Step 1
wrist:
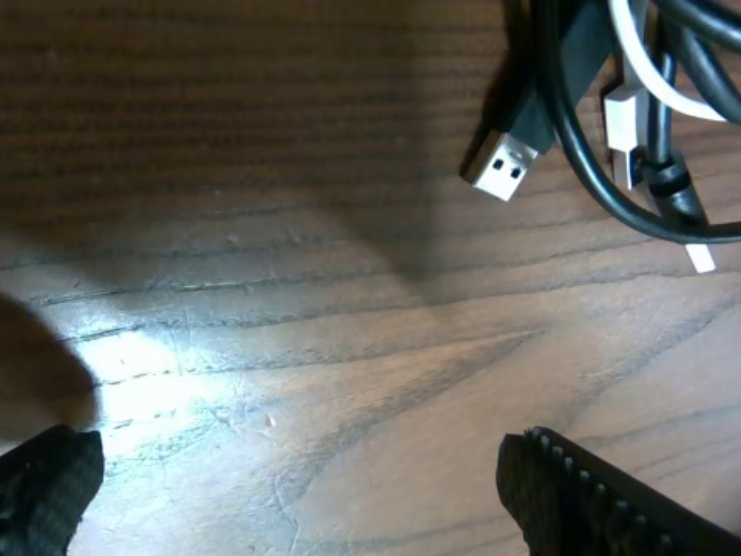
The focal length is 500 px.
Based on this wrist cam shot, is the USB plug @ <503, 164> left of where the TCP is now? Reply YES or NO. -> NO.
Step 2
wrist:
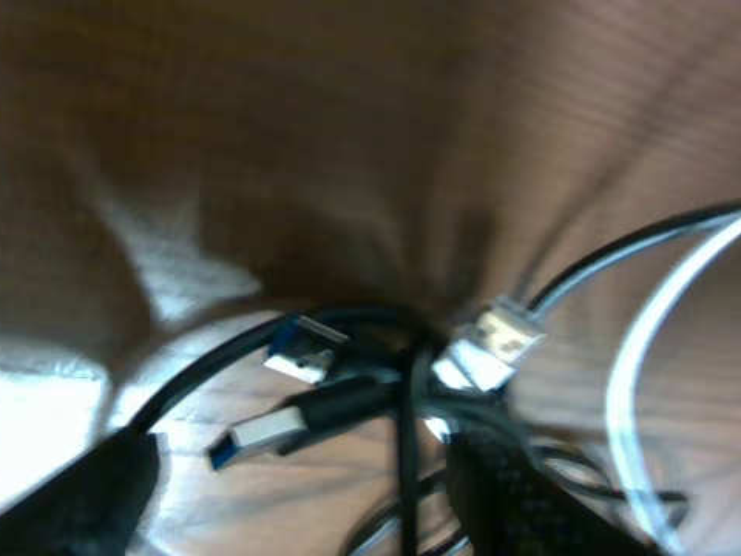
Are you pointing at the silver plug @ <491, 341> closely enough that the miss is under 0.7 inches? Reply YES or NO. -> NO.
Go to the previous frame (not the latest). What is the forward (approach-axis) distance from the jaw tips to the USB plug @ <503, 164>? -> 1.5 inches.
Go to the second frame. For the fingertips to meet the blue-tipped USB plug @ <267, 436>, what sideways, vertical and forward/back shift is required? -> Left: 0.2 inches; up: 0.0 inches; forward: 0.2 inches.
